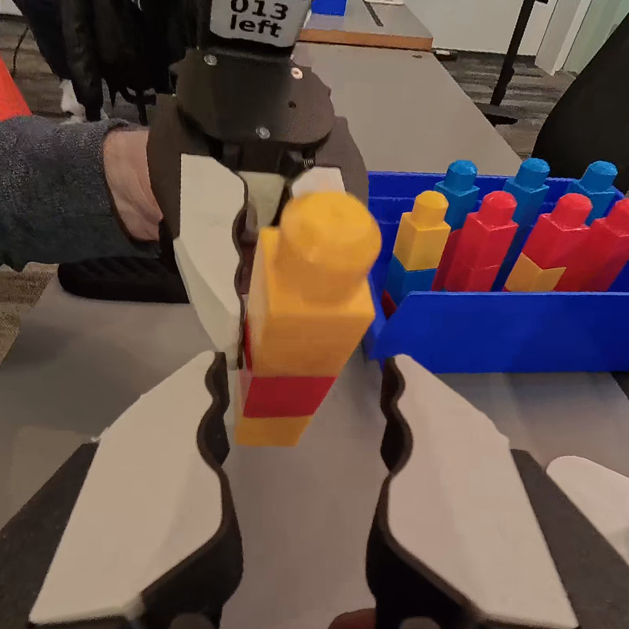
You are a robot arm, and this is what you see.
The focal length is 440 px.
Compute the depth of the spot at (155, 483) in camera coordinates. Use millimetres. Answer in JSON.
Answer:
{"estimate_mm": 75}
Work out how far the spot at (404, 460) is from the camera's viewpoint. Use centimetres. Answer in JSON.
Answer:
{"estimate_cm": 8.4}
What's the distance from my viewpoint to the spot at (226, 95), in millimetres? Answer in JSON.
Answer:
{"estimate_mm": 215}
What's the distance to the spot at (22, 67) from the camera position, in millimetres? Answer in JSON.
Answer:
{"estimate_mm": 3514}
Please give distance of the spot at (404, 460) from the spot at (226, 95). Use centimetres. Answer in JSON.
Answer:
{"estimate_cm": 18.9}
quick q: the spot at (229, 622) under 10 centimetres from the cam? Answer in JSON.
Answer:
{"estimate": false}
